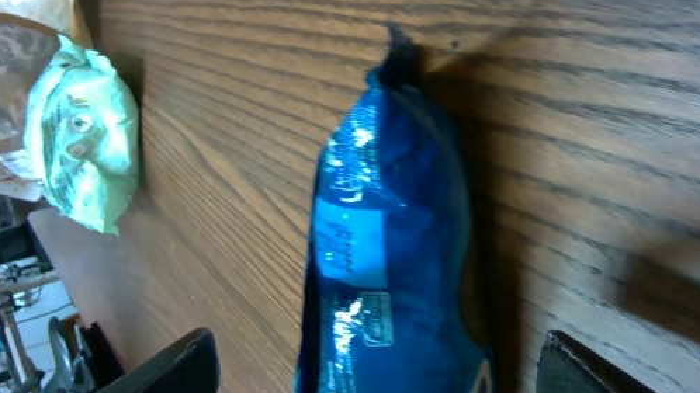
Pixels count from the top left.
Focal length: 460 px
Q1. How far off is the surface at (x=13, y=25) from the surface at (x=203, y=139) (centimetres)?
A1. Just about 16.3 cm.

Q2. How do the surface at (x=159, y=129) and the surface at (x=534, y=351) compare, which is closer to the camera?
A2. The surface at (x=534, y=351) is closer.

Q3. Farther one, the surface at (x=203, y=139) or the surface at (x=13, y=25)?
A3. It's the surface at (x=13, y=25).

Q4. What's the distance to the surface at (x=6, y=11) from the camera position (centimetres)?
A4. About 28.3 cm.

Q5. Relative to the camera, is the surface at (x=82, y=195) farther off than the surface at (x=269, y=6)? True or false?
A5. True

